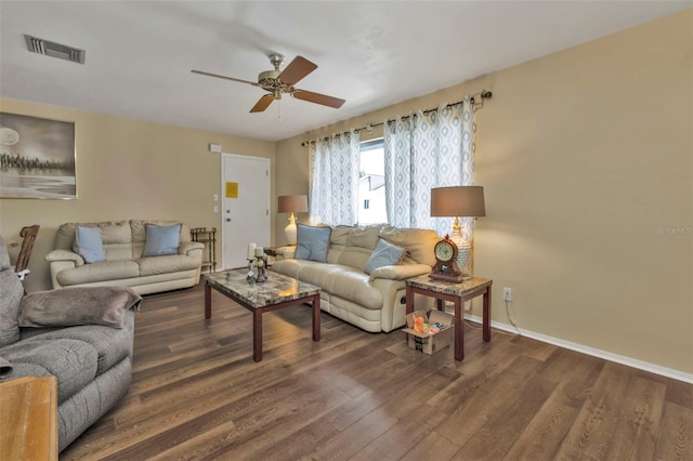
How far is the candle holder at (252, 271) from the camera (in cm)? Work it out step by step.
Edges: (254, 259), (250, 284)
Actual span ≈ 22.6 cm
Apparent span = √((254 − 250)² + (284 − 259)²) = 25 px
Focal length ≈ 320 px
Distance = focal length × actual span ÷ apparent span = 320 × 22.6 ÷ 25 = 289.3 cm
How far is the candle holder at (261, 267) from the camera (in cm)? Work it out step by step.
Edges: (261, 256), (261, 282)
Actual span ≈ 24.4 cm
Apparent span = 282 − 256 = 26 px
Distance = focal length × actual span ÷ apparent span = 320 × 24.4 ÷ 26 = 300.3 cm
